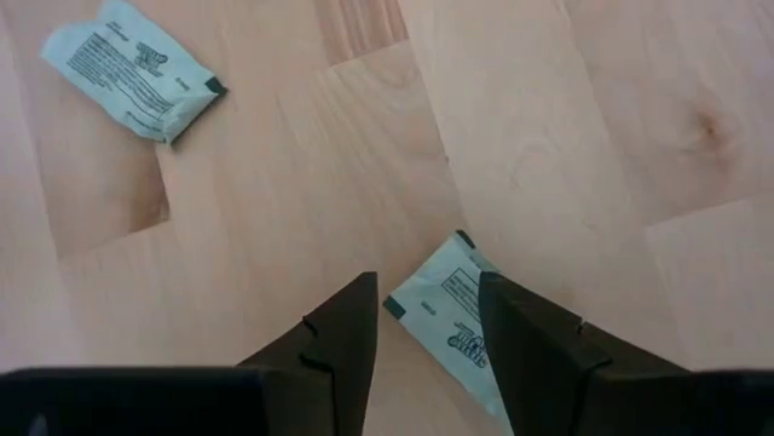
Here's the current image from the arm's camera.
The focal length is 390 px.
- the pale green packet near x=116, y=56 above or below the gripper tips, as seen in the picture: above
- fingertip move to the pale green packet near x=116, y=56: 10.8 centimetres left / 6.2 centimetres up / 5.4 centimetres forward
